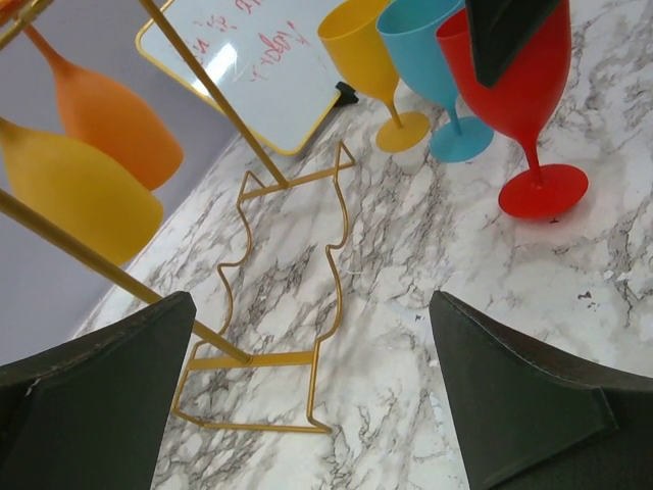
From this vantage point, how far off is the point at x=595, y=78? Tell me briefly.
The point at x=595, y=78 sits 43.8 centimetres from the camera.
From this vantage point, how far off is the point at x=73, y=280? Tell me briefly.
The point at x=73, y=280 sits 62.7 centimetres from the camera.
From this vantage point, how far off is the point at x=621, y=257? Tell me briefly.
The point at x=621, y=257 sits 32.3 centimetres from the camera.
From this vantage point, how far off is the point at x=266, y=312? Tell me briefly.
The point at x=266, y=312 sits 46.9 centimetres from the camera.
